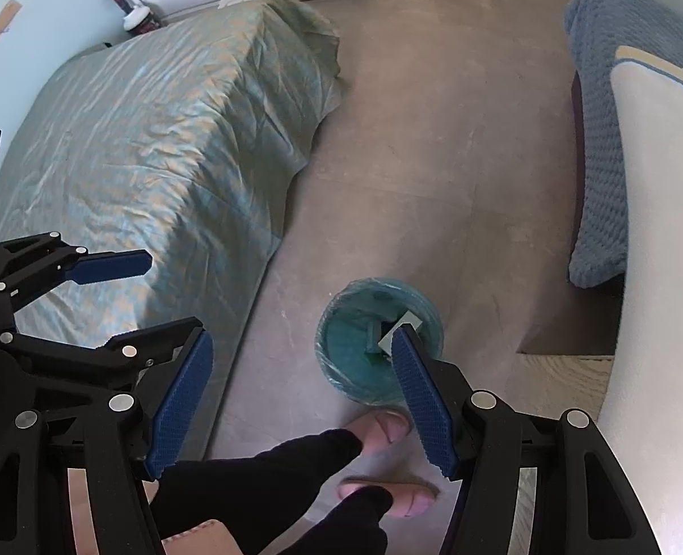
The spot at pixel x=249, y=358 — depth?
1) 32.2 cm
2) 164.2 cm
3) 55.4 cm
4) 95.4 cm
4
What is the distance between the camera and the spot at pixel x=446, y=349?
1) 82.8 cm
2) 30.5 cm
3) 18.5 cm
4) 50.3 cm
1
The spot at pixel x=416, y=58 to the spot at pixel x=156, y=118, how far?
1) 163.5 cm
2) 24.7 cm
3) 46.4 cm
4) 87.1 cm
4
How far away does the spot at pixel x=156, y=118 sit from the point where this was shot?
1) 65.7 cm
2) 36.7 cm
1
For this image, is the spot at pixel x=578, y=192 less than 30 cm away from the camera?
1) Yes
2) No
2
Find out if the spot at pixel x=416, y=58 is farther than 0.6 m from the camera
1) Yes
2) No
1
